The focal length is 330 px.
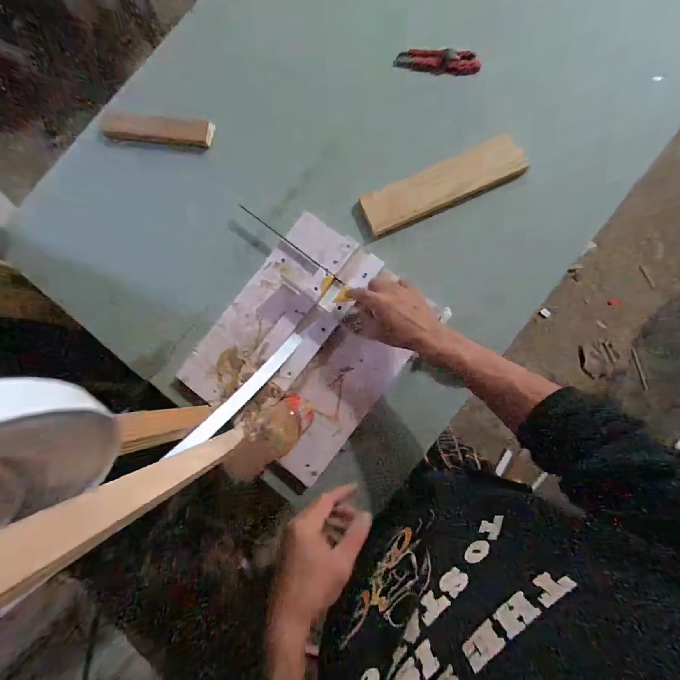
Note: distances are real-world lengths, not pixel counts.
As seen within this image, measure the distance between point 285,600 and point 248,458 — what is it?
5.73 inches

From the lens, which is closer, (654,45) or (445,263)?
(654,45)

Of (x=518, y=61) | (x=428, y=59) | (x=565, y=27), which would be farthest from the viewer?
(x=428, y=59)

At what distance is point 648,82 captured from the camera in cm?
35.0

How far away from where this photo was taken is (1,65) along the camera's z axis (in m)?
0.471

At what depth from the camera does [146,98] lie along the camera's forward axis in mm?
596

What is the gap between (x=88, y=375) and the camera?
469 mm

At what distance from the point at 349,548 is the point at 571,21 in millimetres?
689

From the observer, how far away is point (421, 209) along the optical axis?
0.595m

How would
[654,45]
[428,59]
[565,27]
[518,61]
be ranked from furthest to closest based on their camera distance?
[428,59], [518,61], [565,27], [654,45]

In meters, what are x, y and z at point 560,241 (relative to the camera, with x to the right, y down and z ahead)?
(0.313, -0.139, 0.464)

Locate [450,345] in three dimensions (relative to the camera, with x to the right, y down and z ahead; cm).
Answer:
(14.8, 0.7, 43.7)

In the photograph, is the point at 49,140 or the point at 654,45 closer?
the point at 654,45

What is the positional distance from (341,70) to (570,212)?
0.457 metres

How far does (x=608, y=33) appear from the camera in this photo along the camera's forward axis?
0.383m

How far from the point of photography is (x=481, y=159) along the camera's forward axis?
530 mm

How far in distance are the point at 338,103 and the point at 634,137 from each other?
18.10 inches

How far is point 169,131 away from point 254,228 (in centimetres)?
25.0

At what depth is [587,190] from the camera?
421 millimetres

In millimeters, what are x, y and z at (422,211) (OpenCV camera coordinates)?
(150, -235, 597)

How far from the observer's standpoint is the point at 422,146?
1.968 feet

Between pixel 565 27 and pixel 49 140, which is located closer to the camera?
pixel 565 27

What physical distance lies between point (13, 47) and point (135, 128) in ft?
0.541
